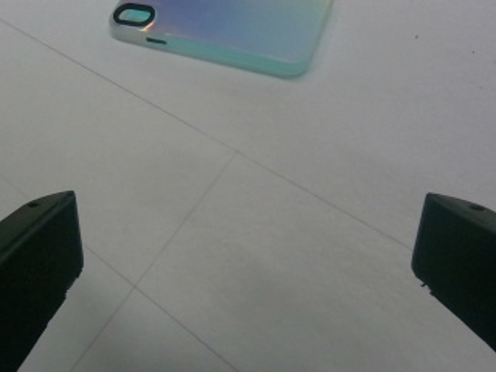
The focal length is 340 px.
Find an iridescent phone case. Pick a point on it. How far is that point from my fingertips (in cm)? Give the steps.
Where the fingertips would meet: pixel (241, 205), depth ≈ 11.2 cm
Iridescent phone case: pixel (258, 34), depth ≈ 21.8 cm
Forward = object depth − fingertip depth = 21.8 − 11.2 = 10.6 cm
Right of the fingertips ≈ 1.9 cm
Down from the fingertips ≈ -10.5 cm
Total distance = √(forward² + right² + down²) = √(10.6² + 1.9² + (-10.5)²) = 15.0 cm
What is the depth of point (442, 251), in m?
0.08
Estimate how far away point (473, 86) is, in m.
0.19
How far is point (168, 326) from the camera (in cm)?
16.4
